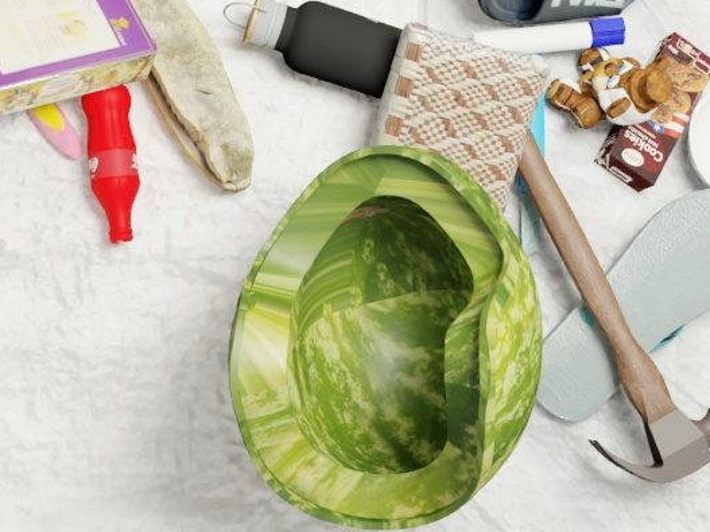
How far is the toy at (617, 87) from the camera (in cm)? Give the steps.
Edge pixels: (556, 79), (662, 105)
Actual size ~ 9.5 cm
Size in the image = sqrt((662 - 556)**2 + (105 - 79)**2) = 109 px
Focal length ~ 1240 px
Distance from the camera = focal length * actual size / size in the image = 1240 * 9.5 / 109 = 108.1 cm
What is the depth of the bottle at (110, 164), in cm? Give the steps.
Edge pixels: (104, 89), (121, 242)
Actual size ~ 11.6 cm
Size in the image = sqrt((121 - 104)**2 + (242 - 89)**2) = 154 px
Distance from the camera = focal length * actual size / size in the image = 1240 * 11.6 / 154 = 93.4 cm
